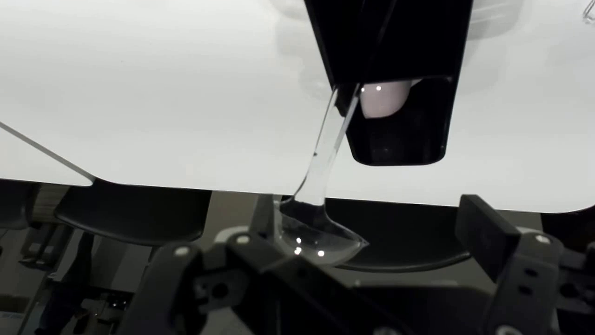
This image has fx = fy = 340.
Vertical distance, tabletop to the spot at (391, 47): 9.3cm
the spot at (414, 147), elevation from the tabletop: 9.7cm
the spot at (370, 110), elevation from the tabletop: 9.1cm
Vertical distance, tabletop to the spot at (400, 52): 9.6cm
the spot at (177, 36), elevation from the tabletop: 0.0cm
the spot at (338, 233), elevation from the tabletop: 17.9cm
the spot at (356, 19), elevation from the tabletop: 8.7cm
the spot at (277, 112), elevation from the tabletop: 0.0cm
